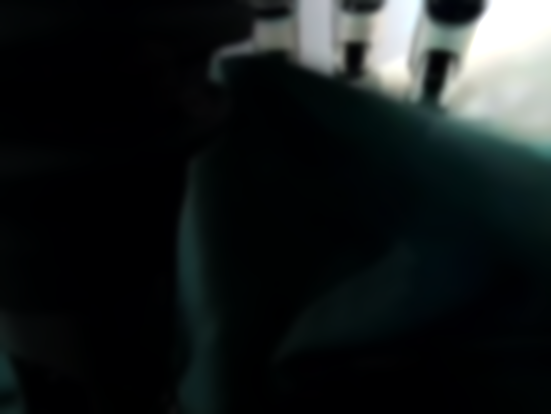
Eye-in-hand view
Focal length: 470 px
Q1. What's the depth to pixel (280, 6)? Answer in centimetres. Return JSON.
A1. {"result_cm": 13}

